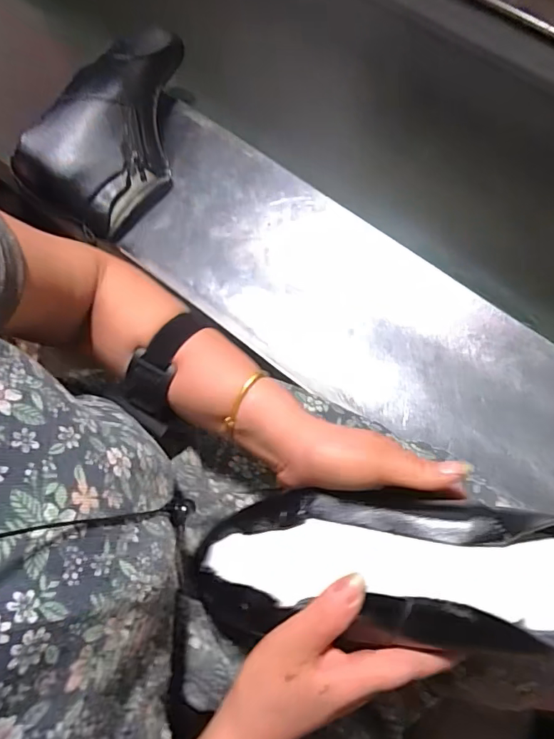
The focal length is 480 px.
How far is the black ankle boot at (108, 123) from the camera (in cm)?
59.6
